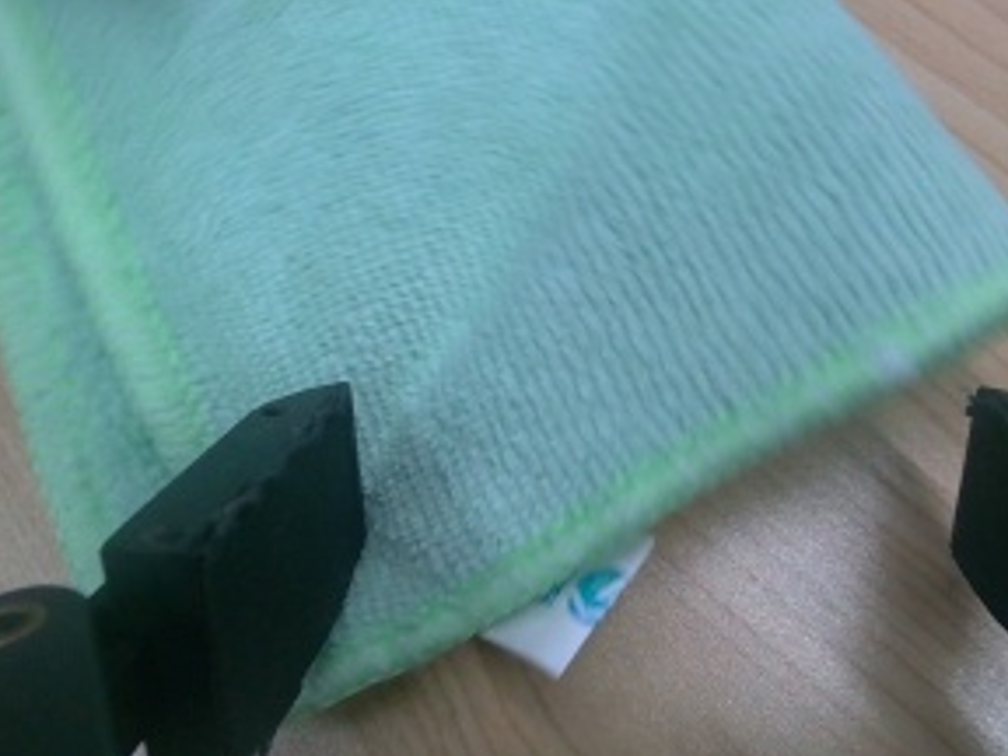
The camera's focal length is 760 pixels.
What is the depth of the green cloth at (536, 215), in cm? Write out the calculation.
Physical span ≈ 13.6 cm
Edge pixels: (10, 366), (922, 105)
Span in the image = sqrt((922 - 10)^2 + (366 - 105)^2) = 949 px
Distance from the camera = focal length * physical span / span in the image = 760 * 13.6 / 949 = 10.9 cm
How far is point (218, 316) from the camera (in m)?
0.104
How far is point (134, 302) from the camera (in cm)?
10.5
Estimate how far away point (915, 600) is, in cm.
10.3
